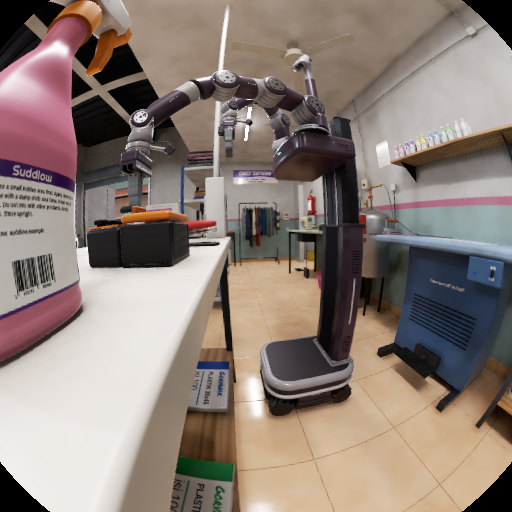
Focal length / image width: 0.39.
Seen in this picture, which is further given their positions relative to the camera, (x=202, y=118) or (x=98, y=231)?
(x=202, y=118)

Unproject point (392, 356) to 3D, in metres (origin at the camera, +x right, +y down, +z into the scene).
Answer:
(0.983, 0.724, 1.060)

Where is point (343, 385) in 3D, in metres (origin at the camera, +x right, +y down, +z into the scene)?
(0.416, 0.616, 0.738)

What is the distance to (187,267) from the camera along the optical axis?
0.186 meters

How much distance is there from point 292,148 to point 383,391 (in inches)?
51.09

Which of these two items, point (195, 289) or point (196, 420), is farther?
point (196, 420)

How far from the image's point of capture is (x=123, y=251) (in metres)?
0.179

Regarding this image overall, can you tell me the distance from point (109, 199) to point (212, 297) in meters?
8.712

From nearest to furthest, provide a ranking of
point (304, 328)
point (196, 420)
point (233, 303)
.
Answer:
point (196, 420) < point (304, 328) < point (233, 303)

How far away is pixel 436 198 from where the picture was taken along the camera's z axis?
3.662ft

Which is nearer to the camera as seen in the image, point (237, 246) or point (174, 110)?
point (174, 110)

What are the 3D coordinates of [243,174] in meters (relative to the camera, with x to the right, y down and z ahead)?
(-0.335, -2.183, 4.997)

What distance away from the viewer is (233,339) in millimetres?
1527

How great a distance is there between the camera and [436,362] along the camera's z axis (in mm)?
686

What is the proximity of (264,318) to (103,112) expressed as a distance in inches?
228.35

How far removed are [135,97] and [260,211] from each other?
13.603 feet

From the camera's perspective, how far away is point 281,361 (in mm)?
878

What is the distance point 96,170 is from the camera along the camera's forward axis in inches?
164.12

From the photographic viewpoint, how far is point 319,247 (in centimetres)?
376.4

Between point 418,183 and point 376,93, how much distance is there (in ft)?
4.146

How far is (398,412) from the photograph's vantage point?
591 mm

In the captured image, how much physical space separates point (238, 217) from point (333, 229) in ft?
14.737

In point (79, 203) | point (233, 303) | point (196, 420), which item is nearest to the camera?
point (196, 420)
